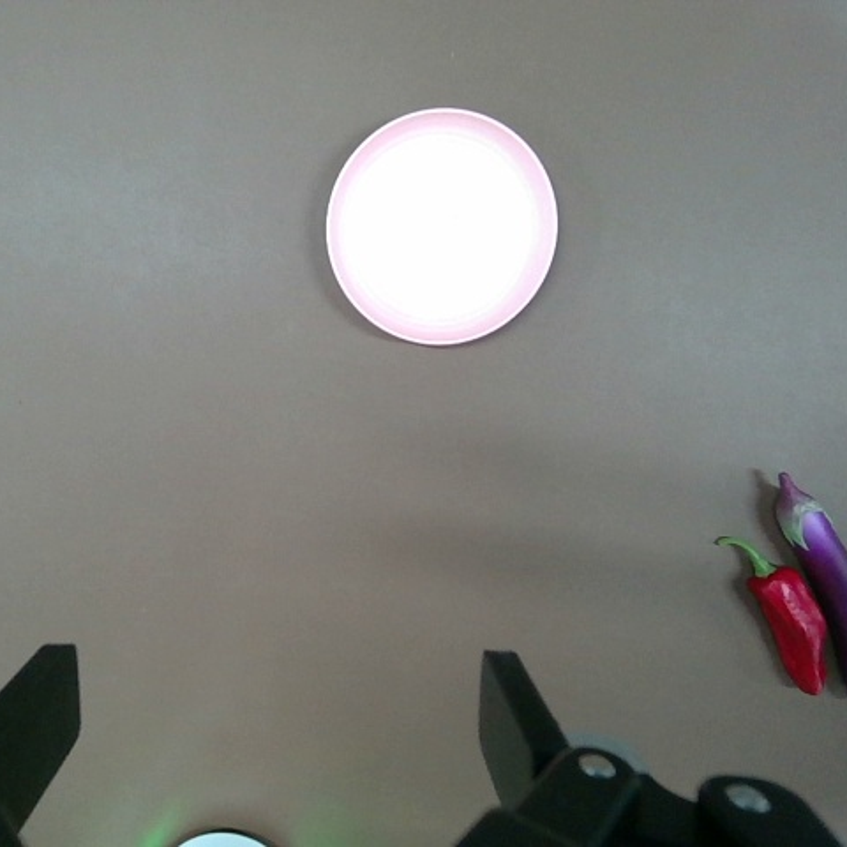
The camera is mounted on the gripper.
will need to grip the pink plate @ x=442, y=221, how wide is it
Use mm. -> That'd be about 199 millimeters.
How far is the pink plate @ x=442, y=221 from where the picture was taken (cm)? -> Roughly 60.0 centimeters.
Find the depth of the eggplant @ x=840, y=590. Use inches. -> About 24.3 inches from the camera.
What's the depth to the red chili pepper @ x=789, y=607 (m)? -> Its depth is about 0.619 meters.
